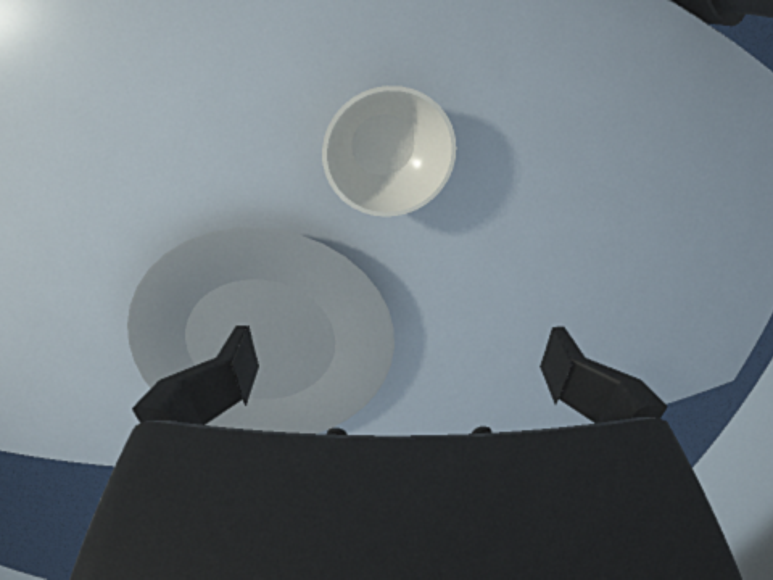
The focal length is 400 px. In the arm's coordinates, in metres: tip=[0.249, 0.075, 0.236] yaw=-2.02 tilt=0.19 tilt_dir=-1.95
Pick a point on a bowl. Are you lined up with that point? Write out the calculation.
Bowl: pixel (388, 150)
Where the gripper would land: (354, 206)
Offset right in the image ≈ 0.028 m
Offset up in the image ≈ 0.030 m
Image right, in the arm's axes = (cos(yaw), sin(yaw)) = (cos(-2.02), sin(-2.02)) = (-0.434, -0.901)
Image up, in the arm's axes = (-sin(yaw), cos(yaw)) = (0.901, -0.434)
Move = offset right × image right + offset up × image up = 0.028 × (-0.434, -0.901) + 0.030 × (0.901, -0.434) = (0.015, -0.038) m
Target = tip + move = (0.249, 0.075) + (0.015, -0.038) = (0.264, 0.037) m
Length of the move = √(0.015² + (-0.038)²) = 0.041 m
Lined up (within 0.02 m)? 0.041 ≥ 0.02, so no
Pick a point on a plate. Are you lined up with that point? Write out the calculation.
Plate: pixel (289, 316)
Where the gripper would land: (354, 206)
Offset right in the image ≈ -0.054 m
Offset up in the image ≈ -0.099 m
Image right, in the arm's axes = (cos(yaw), sin(yaw)) = (cos(-2.02), sin(-2.02)) = (-0.434, -0.901)
Image up, in the arm's axes = (-sin(yaw), cos(yaw)) = (0.901, -0.434)
Move = offset right × image right + offset up × image up = -0.054 × (-0.434, -0.901) + (-0.099) × (0.901, -0.434) = (-0.066, 0.092) m
Target = tip + move = (0.249, 0.075) + (-0.066, 0.092) = (0.183, 0.167) m
Length of the move = √((-0.066)² + 0.092²) = 0.113 m
Lined up (within 0.02 m)? 0.113 ≥ 0.02, so no
